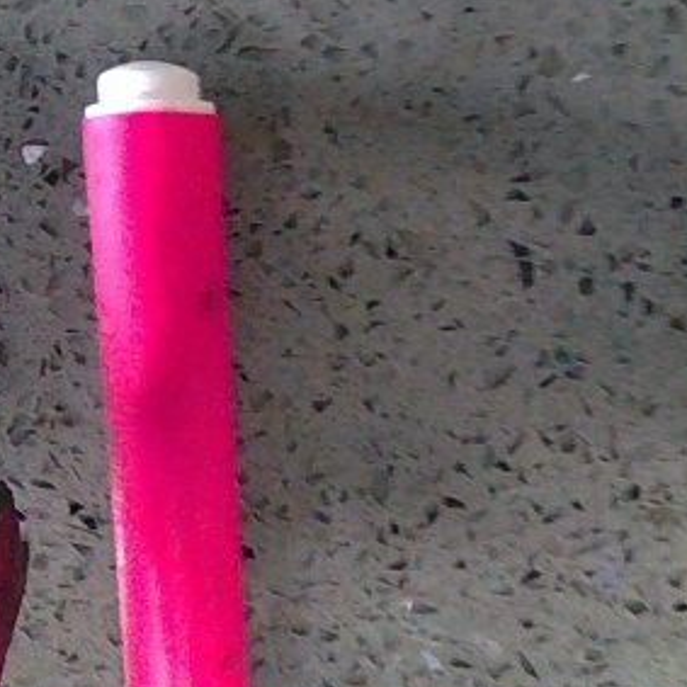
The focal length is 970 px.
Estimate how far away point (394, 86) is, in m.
0.119
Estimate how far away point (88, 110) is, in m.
0.111
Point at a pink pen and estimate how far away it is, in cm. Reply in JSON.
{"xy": [151, 129], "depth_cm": 10.7}
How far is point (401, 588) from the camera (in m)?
0.126
